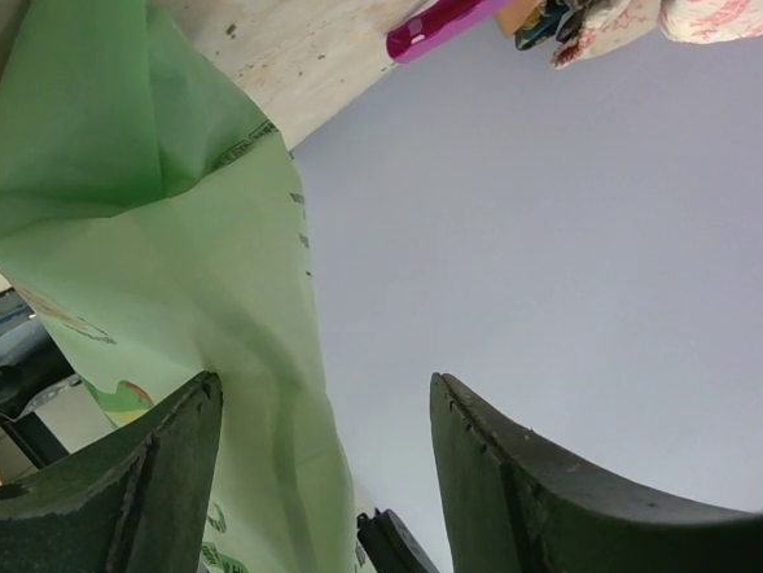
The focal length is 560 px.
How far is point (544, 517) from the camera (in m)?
0.071
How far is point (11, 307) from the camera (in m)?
0.409
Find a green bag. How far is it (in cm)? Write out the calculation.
Location: (131, 200)
Opposite edges: (18, 36), (352, 505)
Span in pixels = sqrt((352 - 18)**2 + (505 - 36)**2) = 576 px
True span ~ 14.5 cm
Distance = focal length * true span / span in pixels = 560 * 14.5 / 576 = 14.1 cm
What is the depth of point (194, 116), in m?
0.157
